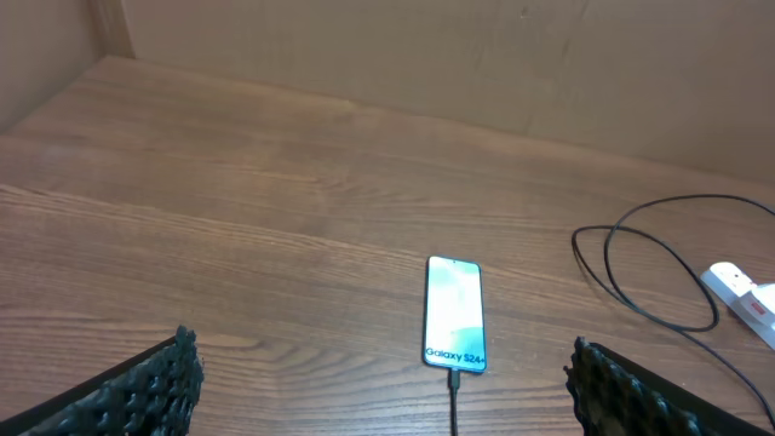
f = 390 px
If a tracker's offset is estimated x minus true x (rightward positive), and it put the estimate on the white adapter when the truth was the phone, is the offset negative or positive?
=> positive
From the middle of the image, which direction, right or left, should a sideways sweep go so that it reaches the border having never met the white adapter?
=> left
